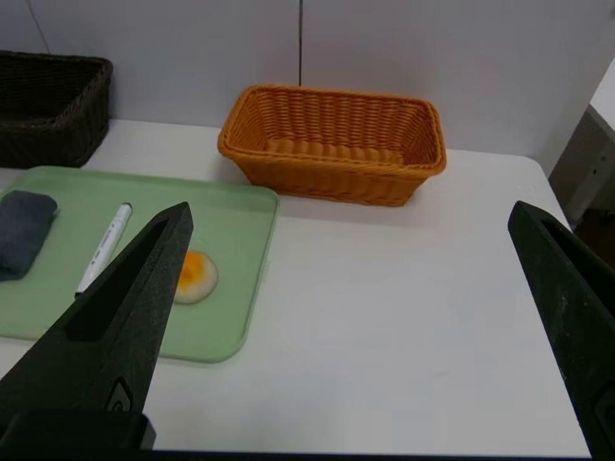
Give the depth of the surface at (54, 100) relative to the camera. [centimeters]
About 69.2 cm.
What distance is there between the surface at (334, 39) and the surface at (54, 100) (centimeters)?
About 47.1 cm.
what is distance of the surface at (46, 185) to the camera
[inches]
About 23.0 in.
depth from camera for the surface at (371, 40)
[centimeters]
About 58.6 cm.
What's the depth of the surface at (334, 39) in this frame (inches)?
About 23.3 in.
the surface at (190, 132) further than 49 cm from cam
Yep.
